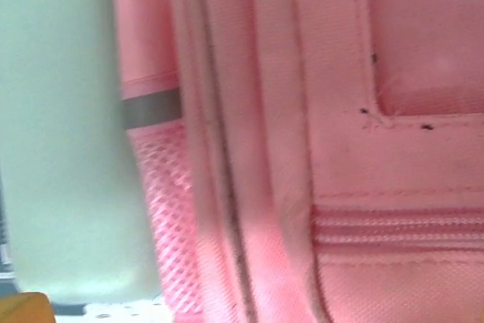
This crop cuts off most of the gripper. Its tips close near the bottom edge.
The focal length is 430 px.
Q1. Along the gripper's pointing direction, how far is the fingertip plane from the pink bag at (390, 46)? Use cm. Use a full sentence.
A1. The fingertips would draw even with the pink bag at (390, 46) after a forward move of 2.8 centimeters.

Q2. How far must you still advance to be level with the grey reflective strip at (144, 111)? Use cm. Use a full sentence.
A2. For the fingertips to be even with the grey reflective strip at (144, 111), the arm must advance 4.9 centimeters.

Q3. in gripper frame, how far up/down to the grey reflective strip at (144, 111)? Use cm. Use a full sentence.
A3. The up/down offset of the grey reflective strip at (144, 111) from the tool axis, in the gripper frame, is 2.7 centimeters up.

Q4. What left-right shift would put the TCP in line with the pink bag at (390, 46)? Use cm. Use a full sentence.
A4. Lining my fingers up with the pink bag at (390, 46) takes a sideways move of 2.8 centimeters right.

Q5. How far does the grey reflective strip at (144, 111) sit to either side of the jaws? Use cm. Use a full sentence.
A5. Measured sideways from the fingers, the position of the grey reflective strip at (144, 111) is 3.5 centimeters left.

